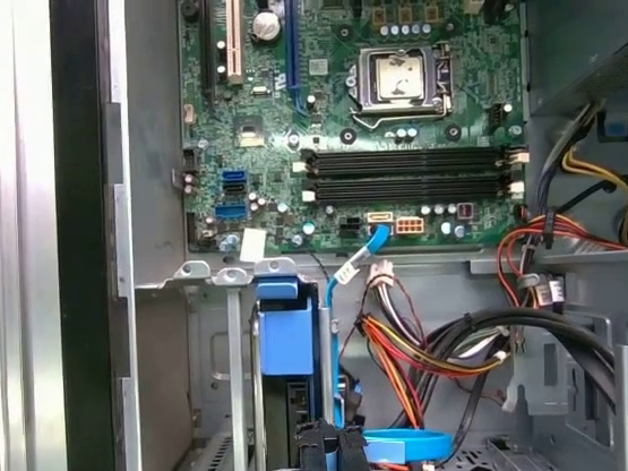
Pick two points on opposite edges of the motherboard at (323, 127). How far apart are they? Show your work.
Actual size: about 24.7 cm
Opposite edges: (182, 127), (523, 127)
Size in pixels = 523 - 182 = 341 px
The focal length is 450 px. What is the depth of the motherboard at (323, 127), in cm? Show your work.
Distance = focal length * actual size / size in pixels = 450 * 24.7 / 341 = 32.6 cm
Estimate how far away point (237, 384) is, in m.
0.190
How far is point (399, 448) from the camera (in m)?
0.164
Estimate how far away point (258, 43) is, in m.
0.327
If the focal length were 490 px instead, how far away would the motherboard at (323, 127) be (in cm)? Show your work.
Distance = focal length * actual size / size in pixels = 490 * 24.7 / 341 = 35.5 cm
